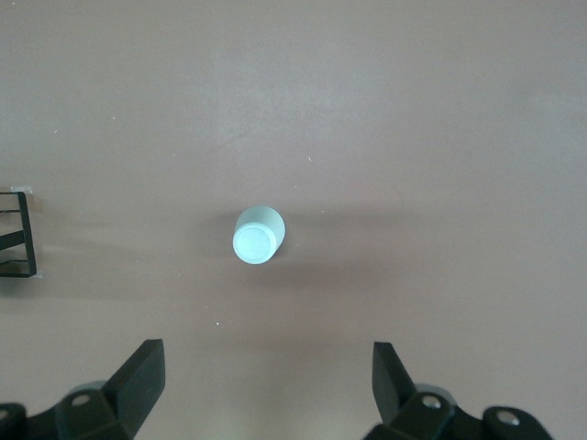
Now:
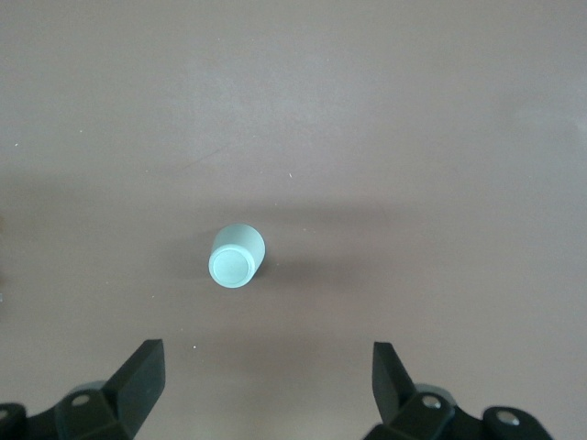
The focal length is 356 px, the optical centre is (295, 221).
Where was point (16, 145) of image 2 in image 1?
[55, 131]
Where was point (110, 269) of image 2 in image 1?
[139, 248]
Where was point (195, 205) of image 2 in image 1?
[219, 188]
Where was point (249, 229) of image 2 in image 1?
[270, 210]
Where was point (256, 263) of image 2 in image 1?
[277, 242]
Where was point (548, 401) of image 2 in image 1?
[563, 382]
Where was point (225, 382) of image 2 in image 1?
[246, 358]
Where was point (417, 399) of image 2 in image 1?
on the gripper
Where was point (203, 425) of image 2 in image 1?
[225, 399]
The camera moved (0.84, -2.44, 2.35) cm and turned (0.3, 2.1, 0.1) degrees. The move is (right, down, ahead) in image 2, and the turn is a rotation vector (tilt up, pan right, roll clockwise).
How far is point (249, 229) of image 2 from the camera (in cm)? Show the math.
Match in image 1: (270, 210)
Lens distortion: small
Without the rotation = (270, 210) rotated by (-0.3, -2.1, -0.1) degrees = (257, 212)
Shift in y = 212 - 229 = -17 px
Pixels from centre = 212 - 221 = -9 px
Depth = (focal length * move down - pixels from centre * move ahead) / shift = (356 * (-2.44) - (-9) * 2.35) / (-17) = (-868.64 - (-21.15)) / (-17) = -847.49 / (-17) = 49.9 cm
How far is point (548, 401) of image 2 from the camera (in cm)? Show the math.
Match in image 1: (563, 382)
Lens distortion: small
Without the rotation = (563, 382) rotated by (-0.3, -2.1, -0.1) degrees = (544, 380)
Shift in y = 380 - 401 = -21 px
Pixels from centre = 380 - 221 = 159 px
Depth = (focal length * move down - pixels from centre * move ahead) / shift = (356 * (-2.44) - 159 * 2.35) / (-21) = (-868.64 - 373.65) / (-21) = -1242.29 / (-21) = 59.2 cm
